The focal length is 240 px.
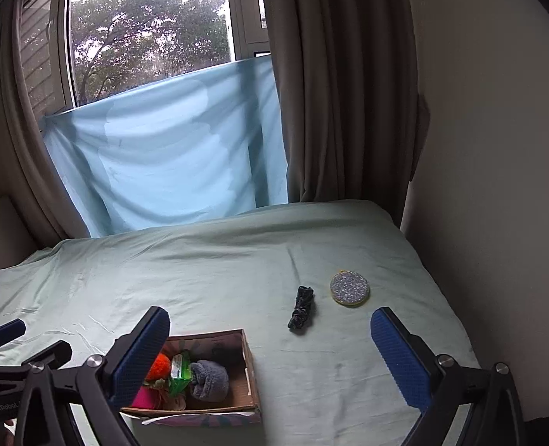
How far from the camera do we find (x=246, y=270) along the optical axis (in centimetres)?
67.5

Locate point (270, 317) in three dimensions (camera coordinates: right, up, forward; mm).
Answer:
(-10, -224, 540)

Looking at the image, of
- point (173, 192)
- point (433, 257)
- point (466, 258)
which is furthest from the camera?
point (173, 192)

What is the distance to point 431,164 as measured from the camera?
2.352 feet

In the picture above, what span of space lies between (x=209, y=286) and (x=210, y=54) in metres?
0.925

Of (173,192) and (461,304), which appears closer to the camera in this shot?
(461,304)

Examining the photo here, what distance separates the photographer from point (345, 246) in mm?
712

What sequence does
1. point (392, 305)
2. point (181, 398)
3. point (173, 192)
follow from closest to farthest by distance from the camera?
1. point (181, 398)
2. point (392, 305)
3. point (173, 192)

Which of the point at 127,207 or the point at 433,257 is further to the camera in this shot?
the point at 127,207

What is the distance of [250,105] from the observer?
0.894 meters

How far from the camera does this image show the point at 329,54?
63.0 cm

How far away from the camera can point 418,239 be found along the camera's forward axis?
86.3 cm

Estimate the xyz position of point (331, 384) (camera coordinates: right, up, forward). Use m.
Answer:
(0.115, -0.315, 0.382)

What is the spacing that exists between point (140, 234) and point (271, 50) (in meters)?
0.847

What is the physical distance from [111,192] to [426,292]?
1370 mm

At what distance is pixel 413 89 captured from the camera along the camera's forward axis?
654mm

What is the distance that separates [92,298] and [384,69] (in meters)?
1.304

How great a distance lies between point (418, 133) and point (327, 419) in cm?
92.2

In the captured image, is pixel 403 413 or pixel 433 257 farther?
pixel 433 257

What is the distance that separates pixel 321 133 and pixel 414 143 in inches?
14.64

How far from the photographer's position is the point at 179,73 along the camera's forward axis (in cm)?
83.2

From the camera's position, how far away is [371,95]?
2.463 ft

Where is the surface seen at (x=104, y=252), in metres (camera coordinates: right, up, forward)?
(-0.706, -0.109, 0.806)
